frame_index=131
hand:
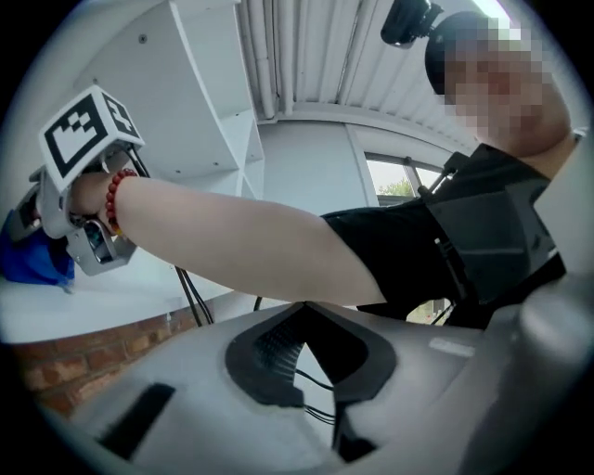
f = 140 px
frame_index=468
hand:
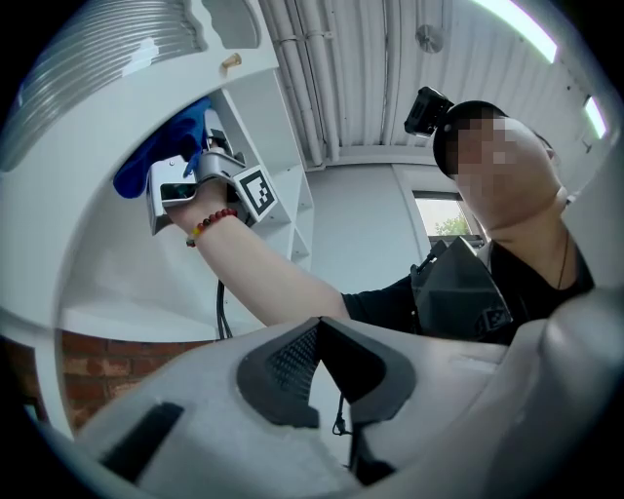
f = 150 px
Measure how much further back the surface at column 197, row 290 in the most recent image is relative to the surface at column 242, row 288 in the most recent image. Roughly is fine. ~8 in.
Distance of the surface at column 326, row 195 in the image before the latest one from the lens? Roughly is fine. ~41 in.
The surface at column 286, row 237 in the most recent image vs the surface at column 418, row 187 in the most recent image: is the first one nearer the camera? Yes.
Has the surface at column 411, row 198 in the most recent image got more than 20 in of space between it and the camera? Yes.
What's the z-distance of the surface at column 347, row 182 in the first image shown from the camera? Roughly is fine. ~43 in.
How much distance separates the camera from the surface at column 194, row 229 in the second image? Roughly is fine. ~5 in.
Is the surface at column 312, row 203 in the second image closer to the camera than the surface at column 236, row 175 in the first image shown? No.
